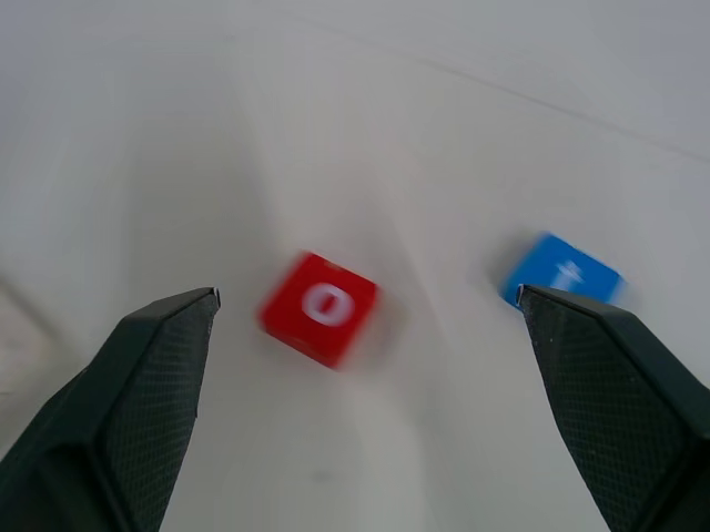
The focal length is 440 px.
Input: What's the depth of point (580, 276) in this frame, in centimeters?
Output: 15.7cm.
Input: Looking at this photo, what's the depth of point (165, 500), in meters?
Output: 0.074m.
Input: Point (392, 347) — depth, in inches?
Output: 6.0in.
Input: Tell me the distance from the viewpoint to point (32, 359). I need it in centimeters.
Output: 14.4cm.
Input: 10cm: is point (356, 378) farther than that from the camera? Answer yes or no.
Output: Yes.
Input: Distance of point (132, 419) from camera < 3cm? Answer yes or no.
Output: No.
